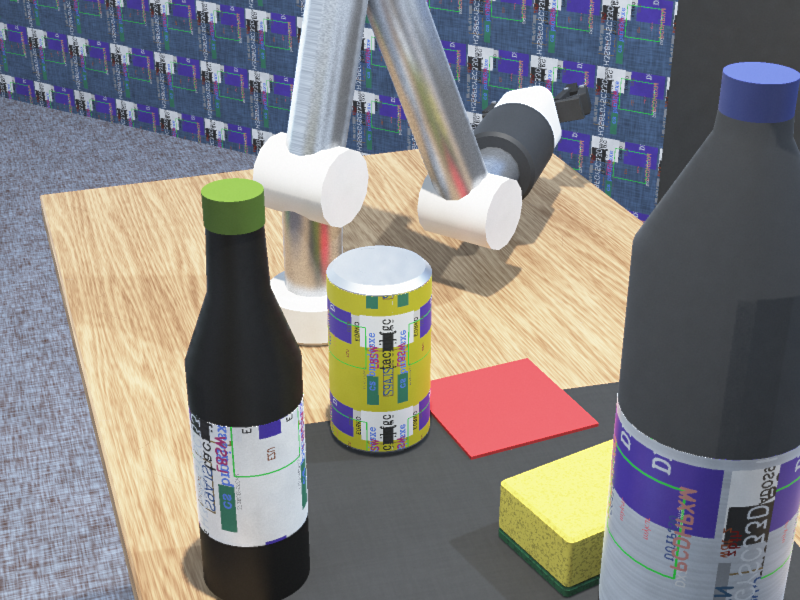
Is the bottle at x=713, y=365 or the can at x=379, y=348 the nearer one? the bottle
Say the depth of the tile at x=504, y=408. about 84.7 cm
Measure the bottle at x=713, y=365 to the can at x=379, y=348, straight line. about 29.0 cm
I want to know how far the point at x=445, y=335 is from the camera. about 94.9 cm
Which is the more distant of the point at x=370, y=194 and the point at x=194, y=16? the point at x=194, y=16
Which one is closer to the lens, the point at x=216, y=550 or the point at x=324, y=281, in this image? the point at x=216, y=550
